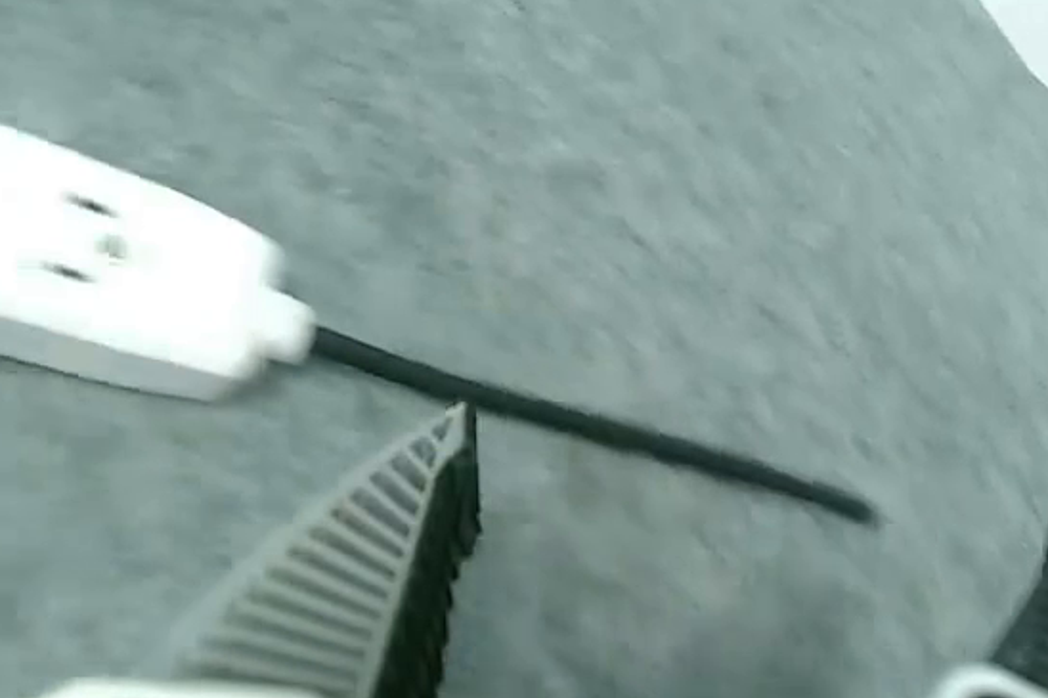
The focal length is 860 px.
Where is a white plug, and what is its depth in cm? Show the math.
Pixel: (94, 274)
Endpoints: (94, 380), (146, 182)
Size in the image = sqrt((146 - 94)^2 + (380 - 182)^2) = 205 px
Physical size ≈ 3.3 cm
Distance from the camera = focal length * physical size / size in the image = 860 * 3.3 / 205 = 13.8 cm
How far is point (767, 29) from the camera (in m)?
0.288
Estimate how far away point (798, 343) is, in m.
0.230
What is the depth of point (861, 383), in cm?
23.8
